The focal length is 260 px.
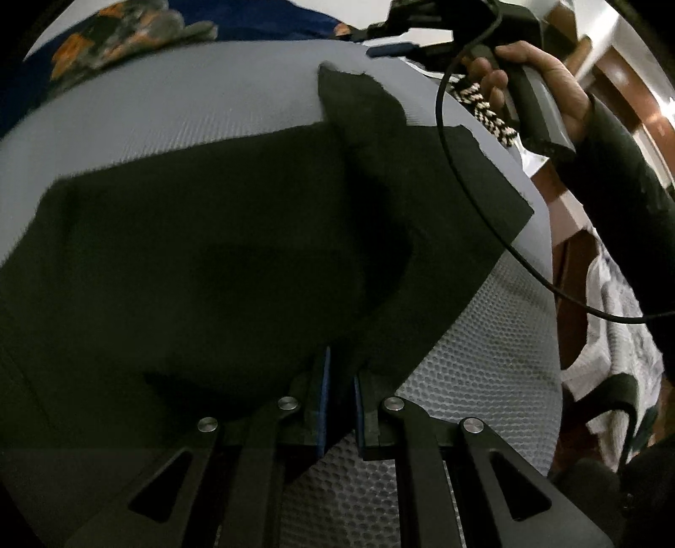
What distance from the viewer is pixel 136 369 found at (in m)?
0.097

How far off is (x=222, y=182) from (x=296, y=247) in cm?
6.9

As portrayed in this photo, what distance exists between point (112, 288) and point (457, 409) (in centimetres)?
21.3

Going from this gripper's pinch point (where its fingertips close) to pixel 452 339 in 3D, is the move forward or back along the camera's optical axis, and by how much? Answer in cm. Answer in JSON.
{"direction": "forward", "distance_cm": 2.6}

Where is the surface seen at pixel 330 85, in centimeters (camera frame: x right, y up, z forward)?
(-0.9, 25.1, 25.5)

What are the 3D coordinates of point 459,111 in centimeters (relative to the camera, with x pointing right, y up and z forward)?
(25.2, 36.3, 40.8)

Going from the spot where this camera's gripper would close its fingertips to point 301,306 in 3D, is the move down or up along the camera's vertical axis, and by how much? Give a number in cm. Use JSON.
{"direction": "up", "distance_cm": 2.5}

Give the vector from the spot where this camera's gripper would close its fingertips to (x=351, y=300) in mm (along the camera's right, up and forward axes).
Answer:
(8, 28, 13)

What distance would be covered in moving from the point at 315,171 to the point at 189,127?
0.390 ft

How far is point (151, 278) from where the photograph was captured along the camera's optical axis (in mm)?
116

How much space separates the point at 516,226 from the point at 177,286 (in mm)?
337

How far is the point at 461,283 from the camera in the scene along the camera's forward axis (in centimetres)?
18.1

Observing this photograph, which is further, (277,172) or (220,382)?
(277,172)

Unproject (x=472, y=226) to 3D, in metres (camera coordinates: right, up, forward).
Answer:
(0.126, 0.057, 0.218)

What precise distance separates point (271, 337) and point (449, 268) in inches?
5.38

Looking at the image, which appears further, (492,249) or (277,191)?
(492,249)

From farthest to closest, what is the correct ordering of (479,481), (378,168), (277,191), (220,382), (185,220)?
(378,168) → (277,191) → (185,220) → (220,382) → (479,481)

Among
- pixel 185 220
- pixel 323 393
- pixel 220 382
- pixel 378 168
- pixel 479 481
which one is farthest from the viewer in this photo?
pixel 378 168

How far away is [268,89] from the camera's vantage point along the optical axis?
220 millimetres

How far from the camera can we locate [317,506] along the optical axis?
9.2cm

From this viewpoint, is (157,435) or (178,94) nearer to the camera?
(157,435)

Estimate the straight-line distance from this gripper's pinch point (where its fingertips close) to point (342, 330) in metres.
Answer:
0.013

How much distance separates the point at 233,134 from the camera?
175mm

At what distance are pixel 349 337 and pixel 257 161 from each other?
13.8cm

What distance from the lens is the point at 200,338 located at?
11.3cm

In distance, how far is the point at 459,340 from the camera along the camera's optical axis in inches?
6.21

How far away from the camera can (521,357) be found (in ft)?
0.550
